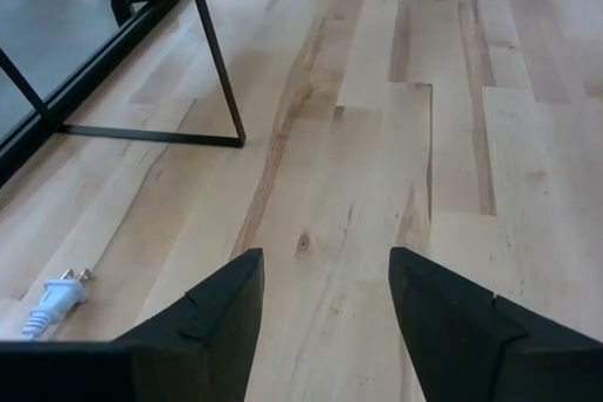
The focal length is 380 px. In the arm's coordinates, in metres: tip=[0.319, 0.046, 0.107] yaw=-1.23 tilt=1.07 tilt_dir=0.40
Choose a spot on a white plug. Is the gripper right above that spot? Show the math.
White plug: at (66, 292)
Going straight down, the gripper lands at: (338, 381)
Offset right in the image ≈ -0.164 m
Offset up in the image ≈ 0.051 m
Image right, in the arm's axes = (cos(yaw), sin(yaw)) = (cos(-1.23), sin(-1.23)) = (0.334, -0.942)
Image up, in the arm's axes = (-sin(yaw), cos(yaw)) = (0.942, 0.334)
Move = offset right · image right + offset up · image up = -0.164 · (0.334, -0.942) + 0.051 · (0.942, 0.334) = (-0.007, 0.172) m
Target = tip + move = (0.319, 0.046) + (-0.007, 0.172) = (0.312, 0.218) m
Length of the move = √((-0.007)² + 0.172²) = 0.172 m
Lined up (within 0.02 m)? 0.172 ≥ 0.02, so no
